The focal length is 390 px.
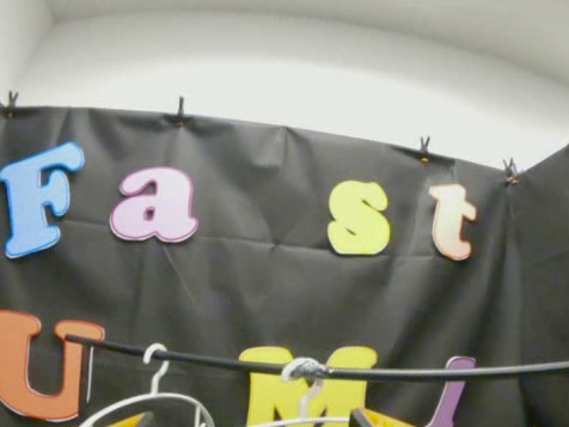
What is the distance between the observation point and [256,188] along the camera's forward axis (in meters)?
0.95

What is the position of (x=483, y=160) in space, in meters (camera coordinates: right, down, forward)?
(0.693, -0.223, 1.200)

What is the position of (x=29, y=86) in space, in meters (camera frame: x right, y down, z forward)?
(-1.272, -0.783, 1.541)

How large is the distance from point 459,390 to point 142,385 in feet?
2.62

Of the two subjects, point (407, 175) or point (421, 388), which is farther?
point (407, 175)

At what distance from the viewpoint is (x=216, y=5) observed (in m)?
1.90

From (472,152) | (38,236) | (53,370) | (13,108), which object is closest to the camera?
(53,370)

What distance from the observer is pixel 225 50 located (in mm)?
1789

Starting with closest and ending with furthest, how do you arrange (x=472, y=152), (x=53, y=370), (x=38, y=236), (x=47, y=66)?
(x=53, y=370) < (x=38, y=236) < (x=472, y=152) < (x=47, y=66)

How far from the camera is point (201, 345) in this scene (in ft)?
2.51

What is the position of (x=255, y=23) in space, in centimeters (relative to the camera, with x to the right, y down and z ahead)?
(-14.4, -123.2, 192.4)

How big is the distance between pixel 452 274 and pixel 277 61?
1435mm

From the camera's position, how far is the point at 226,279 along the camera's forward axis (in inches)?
33.05

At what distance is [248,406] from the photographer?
727mm

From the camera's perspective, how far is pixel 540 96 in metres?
1.74

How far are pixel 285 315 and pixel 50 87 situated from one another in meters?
1.69

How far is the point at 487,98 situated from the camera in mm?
1812

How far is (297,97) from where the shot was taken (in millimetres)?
1723

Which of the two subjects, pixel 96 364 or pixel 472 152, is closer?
pixel 96 364

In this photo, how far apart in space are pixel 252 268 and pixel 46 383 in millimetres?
570

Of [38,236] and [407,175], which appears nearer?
[38,236]

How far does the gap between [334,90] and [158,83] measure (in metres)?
0.84

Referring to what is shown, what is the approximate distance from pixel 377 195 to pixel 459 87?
53.94 inches
